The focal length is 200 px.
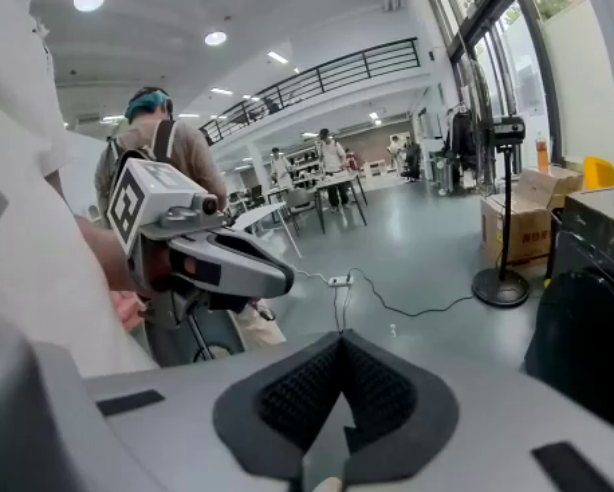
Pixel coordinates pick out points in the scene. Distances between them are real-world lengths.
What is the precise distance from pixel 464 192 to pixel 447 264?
2.366 m

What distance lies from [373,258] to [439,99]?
4366 mm

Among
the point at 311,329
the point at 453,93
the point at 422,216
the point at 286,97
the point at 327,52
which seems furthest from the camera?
the point at 286,97

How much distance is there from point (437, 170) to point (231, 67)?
19.243 feet

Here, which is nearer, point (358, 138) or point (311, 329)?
point (311, 329)

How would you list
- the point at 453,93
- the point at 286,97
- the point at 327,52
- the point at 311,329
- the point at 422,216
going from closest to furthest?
1. the point at 311,329
2. the point at 422,216
3. the point at 453,93
4. the point at 327,52
5. the point at 286,97

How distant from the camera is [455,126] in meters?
2.422

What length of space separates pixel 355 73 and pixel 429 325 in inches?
209.49

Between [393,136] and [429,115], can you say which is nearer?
[429,115]

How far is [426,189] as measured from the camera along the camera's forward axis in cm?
372.2

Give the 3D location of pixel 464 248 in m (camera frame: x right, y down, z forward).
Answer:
(1.505, 0.043, 1.604)

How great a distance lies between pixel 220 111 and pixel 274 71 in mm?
2140

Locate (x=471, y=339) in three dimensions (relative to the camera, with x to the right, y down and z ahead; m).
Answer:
(0.900, 0.551, 0.867)

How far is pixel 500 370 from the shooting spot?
63.6cm

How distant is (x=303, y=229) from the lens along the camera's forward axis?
12.357 ft

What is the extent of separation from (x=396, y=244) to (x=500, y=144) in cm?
157.0

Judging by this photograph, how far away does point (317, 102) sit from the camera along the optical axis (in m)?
4.251

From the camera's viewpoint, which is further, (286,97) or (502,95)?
(286,97)

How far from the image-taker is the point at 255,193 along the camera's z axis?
5666 millimetres

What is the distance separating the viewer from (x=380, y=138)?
477.6 centimetres

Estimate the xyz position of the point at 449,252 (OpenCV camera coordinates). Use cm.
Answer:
(135.1, 7.9, 164.6)

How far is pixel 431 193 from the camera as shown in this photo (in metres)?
3.391

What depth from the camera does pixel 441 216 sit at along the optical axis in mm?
2365
